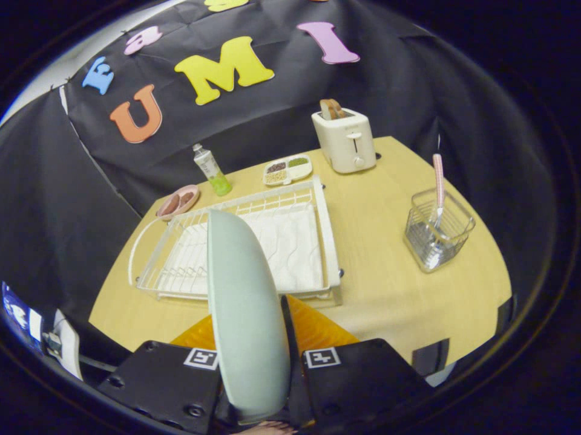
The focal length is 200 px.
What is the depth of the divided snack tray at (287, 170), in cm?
69.2
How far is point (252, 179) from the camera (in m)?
0.721
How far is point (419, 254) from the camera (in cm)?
23.3
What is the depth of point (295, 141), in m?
0.776
